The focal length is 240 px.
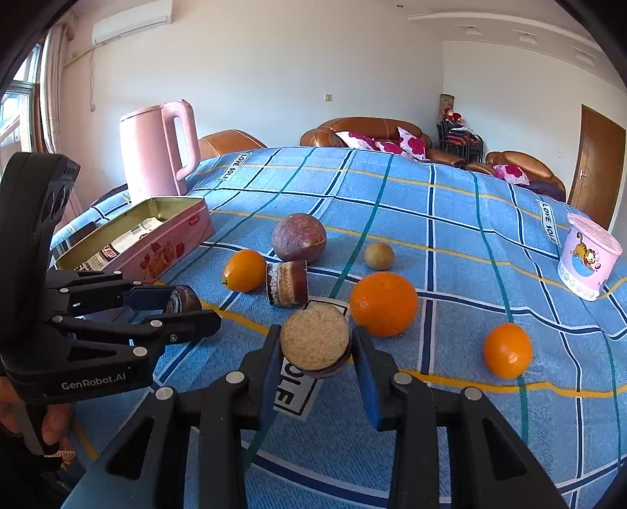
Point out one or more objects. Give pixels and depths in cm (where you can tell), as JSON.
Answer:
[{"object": "pink cartoon cup", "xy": [590, 259]}, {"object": "purple passion fruit", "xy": [299, 237], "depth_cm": 20.2}, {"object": "small brown fruit", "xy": [378, 256], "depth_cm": 20.9}, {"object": "crumb-topped round cake", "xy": [316, 339], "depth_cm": 10.4}, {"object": "pink kettle", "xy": [157, 151], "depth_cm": 35.5}]

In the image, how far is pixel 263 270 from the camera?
195 mm

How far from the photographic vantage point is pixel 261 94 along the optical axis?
193.4 cm

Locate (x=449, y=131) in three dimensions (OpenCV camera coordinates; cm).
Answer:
(210.7, -219.4, 292.0)

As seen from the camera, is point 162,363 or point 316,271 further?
point 316,271

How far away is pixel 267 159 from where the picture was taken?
450 millimetres

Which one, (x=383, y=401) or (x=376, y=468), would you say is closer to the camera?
(x=383, y=401)

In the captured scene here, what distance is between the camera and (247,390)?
0.07m

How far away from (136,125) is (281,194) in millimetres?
338

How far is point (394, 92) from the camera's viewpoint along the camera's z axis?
263.0cm

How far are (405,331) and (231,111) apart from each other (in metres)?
2.52

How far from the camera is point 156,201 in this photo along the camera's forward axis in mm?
313

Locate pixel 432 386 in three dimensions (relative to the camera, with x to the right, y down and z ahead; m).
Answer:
(0.071, 0.071, 0.123)

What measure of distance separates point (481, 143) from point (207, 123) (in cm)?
390.6

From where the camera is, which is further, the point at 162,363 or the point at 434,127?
the point at 434,127

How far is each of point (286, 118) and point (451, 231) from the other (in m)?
2.56

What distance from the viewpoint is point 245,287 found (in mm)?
189

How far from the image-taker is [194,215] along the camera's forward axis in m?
0.25
